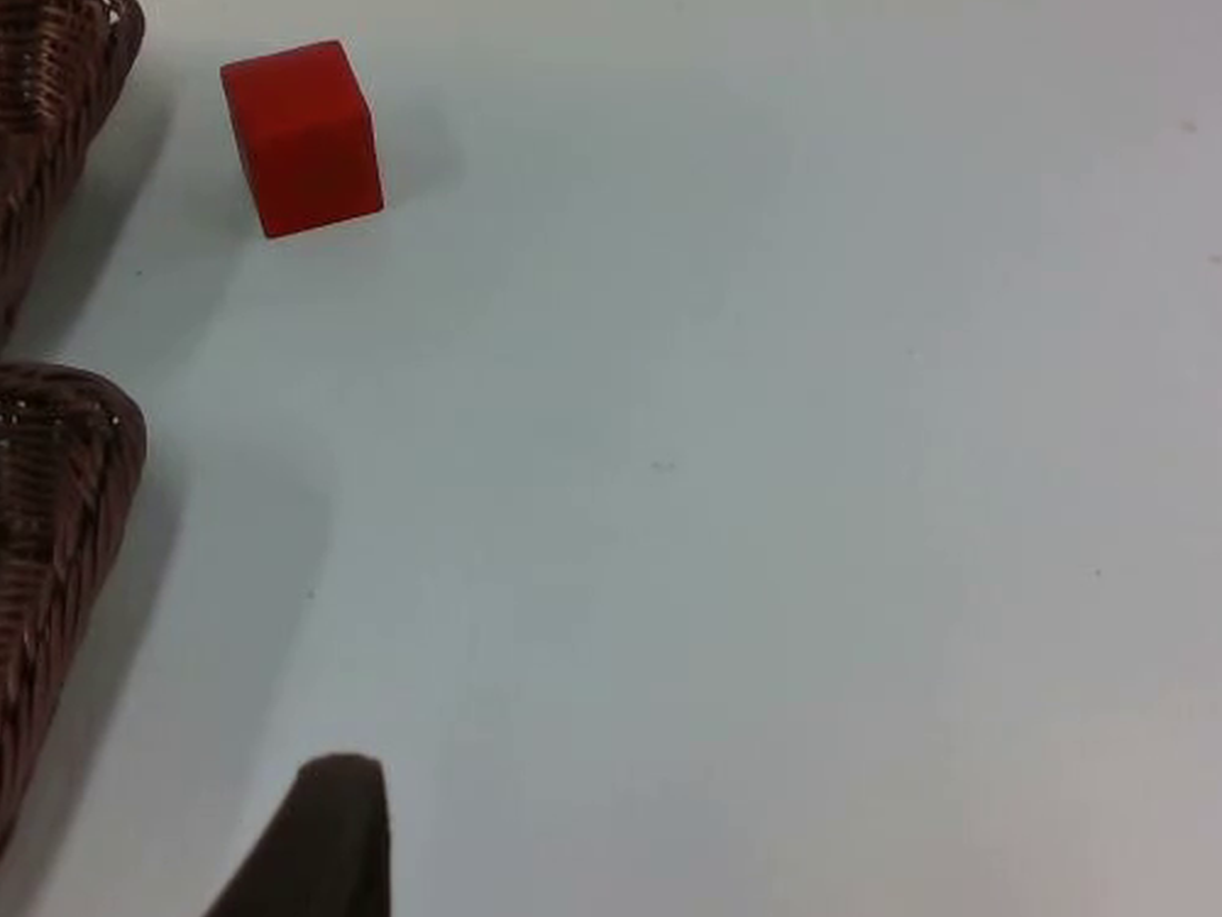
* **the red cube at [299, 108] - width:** 50 mm
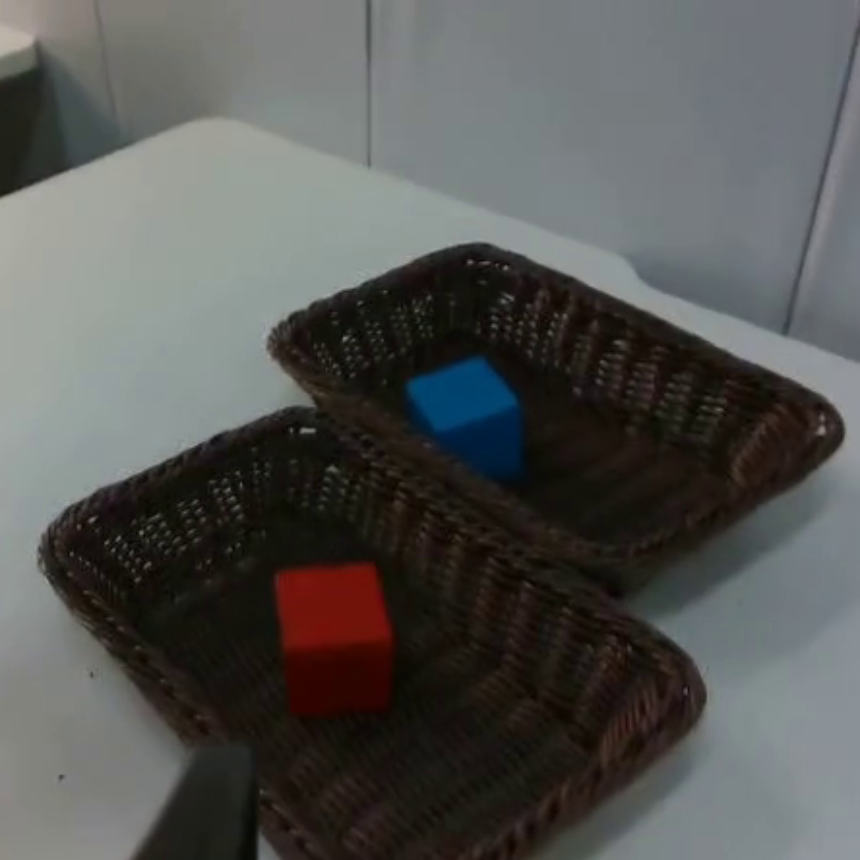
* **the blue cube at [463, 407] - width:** 51 mm
